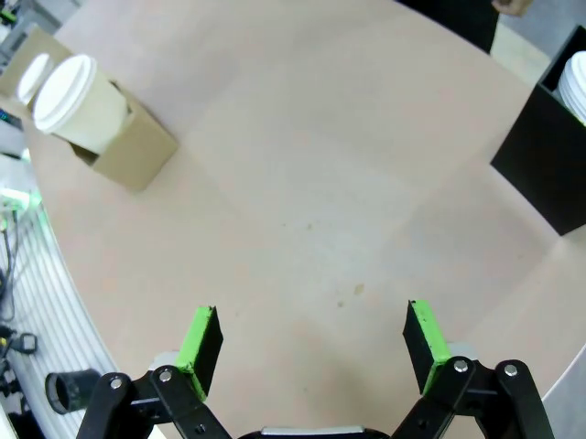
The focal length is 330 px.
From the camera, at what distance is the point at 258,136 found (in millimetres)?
375

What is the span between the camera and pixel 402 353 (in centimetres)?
28.4

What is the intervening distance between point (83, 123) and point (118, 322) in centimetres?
24.4

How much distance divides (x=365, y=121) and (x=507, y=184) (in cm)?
16.7

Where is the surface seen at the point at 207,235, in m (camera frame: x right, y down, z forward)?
(-0.095, 0.009, 0.363)

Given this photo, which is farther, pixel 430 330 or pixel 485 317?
pixel 485 317

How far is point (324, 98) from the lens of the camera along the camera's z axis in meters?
0.36

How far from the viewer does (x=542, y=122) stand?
0.623 ft

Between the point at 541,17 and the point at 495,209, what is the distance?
1.82 m

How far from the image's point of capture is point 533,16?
1.17m

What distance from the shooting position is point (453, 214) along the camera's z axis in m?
0.30

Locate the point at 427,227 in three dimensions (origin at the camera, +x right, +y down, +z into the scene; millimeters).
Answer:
(129, 0, 305)

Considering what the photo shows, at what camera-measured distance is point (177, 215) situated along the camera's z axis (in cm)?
37.9

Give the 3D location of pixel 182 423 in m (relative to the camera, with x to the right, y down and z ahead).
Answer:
(-0.028, 0.051, 0.072)

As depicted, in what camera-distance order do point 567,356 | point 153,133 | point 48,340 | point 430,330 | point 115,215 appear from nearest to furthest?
1. point 430,330
2. point 567,356
3. point 153,133
4. point 115,215
5. point 48,340

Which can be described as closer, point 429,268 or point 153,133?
point 429,268

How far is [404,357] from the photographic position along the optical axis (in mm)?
283

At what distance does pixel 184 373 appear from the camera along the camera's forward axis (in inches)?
3.72

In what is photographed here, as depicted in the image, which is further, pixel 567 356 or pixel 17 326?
pixel 17 326

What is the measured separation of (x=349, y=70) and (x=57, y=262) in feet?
2.28

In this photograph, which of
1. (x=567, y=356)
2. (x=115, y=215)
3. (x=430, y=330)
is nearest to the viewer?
(x=430, y=330)

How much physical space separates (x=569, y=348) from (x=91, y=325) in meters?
0.75

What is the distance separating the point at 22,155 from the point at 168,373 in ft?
3.31
